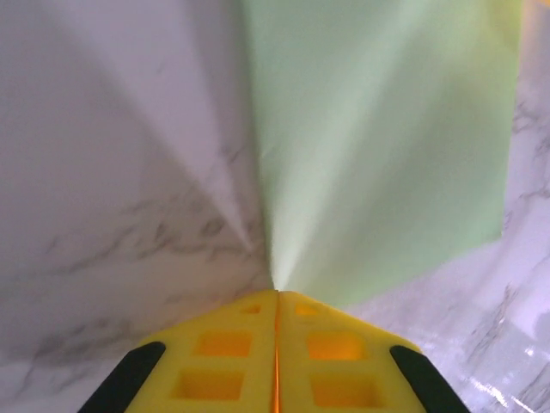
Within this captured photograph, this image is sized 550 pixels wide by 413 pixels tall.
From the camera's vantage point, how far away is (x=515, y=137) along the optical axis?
4.87 inches

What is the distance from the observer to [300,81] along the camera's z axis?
0.076 meters

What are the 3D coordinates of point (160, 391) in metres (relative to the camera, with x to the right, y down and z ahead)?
(-0.017, 0.028, 0.050)

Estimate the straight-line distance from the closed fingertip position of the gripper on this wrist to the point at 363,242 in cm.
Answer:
3.3

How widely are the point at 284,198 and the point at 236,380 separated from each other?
42 mm

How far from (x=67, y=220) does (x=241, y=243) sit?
0.036 meters

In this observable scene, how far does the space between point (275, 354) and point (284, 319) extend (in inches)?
0.44

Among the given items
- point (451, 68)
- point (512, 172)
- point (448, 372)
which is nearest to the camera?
point (451, 68)

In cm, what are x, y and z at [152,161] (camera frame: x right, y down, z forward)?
(-2.4, -0.9, 6.6)

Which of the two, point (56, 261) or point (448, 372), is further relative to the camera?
point (448, 372)

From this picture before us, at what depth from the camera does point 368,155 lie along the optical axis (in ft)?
0.302

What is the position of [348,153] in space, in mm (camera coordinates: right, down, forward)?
(20, -13, 88)

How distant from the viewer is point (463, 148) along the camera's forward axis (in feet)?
0.364

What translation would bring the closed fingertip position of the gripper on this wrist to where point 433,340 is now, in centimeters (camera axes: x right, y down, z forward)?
(6.6, 2.7, 4.4)

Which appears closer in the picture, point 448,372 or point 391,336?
point 391,336

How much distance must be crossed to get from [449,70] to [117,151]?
93 millimetres

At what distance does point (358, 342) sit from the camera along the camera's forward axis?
0.215 feet

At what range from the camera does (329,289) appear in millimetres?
100

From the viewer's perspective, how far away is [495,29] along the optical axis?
0.333 ft

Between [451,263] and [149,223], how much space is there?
113mm

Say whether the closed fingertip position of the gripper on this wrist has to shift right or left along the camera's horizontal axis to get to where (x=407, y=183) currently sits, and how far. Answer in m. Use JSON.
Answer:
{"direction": "right", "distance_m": 0.040}

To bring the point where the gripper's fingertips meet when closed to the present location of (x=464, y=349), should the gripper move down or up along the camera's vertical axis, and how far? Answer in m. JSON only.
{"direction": "down", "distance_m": 0.038}

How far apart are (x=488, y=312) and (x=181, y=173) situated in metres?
0.159

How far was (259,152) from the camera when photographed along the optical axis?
7.6cm

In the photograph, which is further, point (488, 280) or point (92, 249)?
point (488, 280)

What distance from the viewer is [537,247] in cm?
16.1

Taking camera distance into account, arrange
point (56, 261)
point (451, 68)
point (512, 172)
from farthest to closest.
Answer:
point (512, 172), point (451, 68), point (56, 261)
